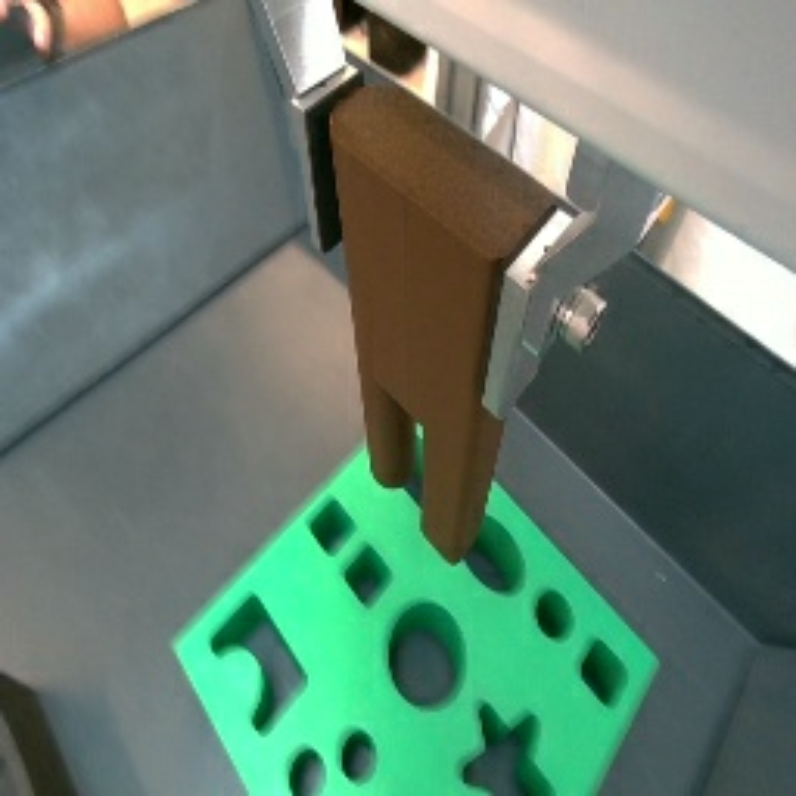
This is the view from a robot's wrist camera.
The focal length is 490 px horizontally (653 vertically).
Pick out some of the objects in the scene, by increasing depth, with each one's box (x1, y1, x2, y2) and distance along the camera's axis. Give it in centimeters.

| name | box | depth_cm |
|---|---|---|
| dark brown block | [333, 87, 553, 560] | 11.5 |
| green shape sorting board | [174, 451, 656, 796] | 31.8 |

